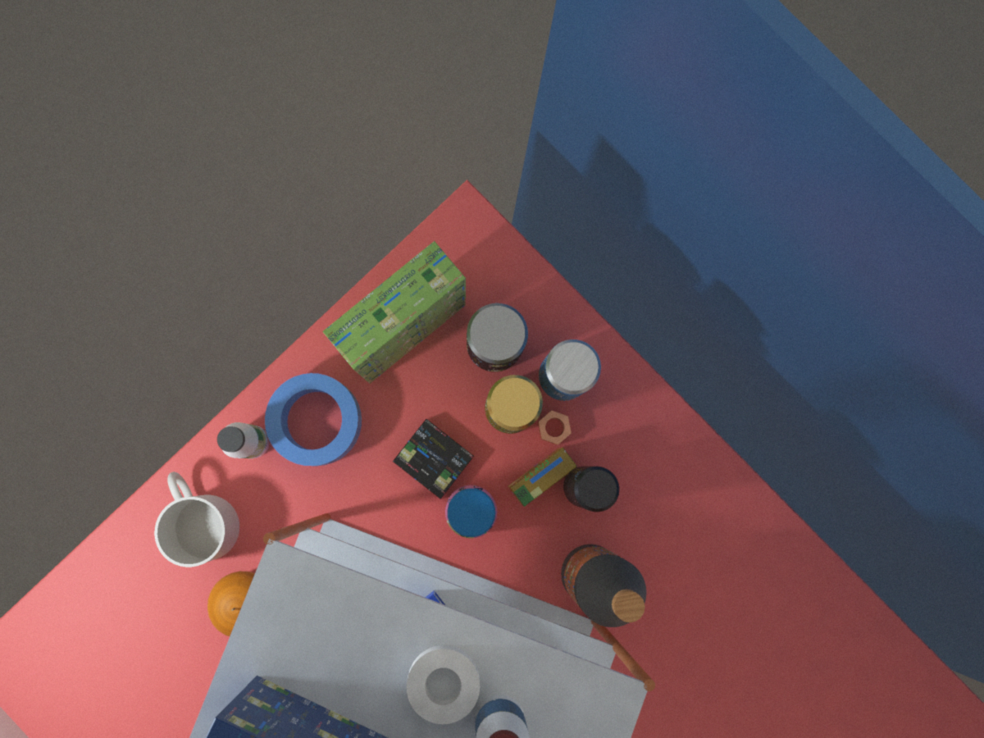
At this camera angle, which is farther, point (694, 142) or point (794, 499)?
point (794, 499)

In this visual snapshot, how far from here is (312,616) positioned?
0.891 meters

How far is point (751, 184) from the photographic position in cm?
100.5

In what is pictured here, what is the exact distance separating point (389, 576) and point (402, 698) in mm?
206

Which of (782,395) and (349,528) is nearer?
(349,528)

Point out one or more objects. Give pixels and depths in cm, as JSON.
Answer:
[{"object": "bottle", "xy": [604, 585], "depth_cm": 104.7}]

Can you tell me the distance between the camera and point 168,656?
1.250m

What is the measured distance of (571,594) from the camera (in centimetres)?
116.2

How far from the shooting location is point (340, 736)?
2.703ft

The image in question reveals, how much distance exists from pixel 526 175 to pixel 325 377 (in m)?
0.576

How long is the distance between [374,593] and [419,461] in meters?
0.378

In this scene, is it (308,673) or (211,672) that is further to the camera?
(211,672)

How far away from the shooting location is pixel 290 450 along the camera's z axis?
1.232m

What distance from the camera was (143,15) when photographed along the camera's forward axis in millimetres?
2292

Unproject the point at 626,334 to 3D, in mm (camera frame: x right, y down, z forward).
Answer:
(262, -68, 1930)

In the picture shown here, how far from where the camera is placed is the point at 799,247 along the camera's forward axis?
102.8 cm

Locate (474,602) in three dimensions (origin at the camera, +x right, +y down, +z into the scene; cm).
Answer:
(-1.9, 25.3, 107.8)

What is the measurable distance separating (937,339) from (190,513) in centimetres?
89.4
